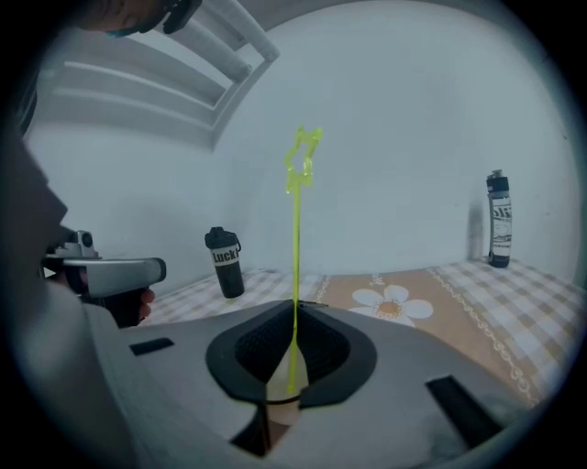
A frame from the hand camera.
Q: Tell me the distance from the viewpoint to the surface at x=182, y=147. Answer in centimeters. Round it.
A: 54cm
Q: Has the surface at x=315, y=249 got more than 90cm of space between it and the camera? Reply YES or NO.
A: NO
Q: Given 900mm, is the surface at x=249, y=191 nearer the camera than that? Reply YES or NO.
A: YES
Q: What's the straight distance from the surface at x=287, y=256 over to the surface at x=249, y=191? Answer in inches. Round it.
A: 13in
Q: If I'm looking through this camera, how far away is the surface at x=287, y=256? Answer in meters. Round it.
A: 0.54m
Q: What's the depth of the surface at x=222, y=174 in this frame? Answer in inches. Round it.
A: 26in
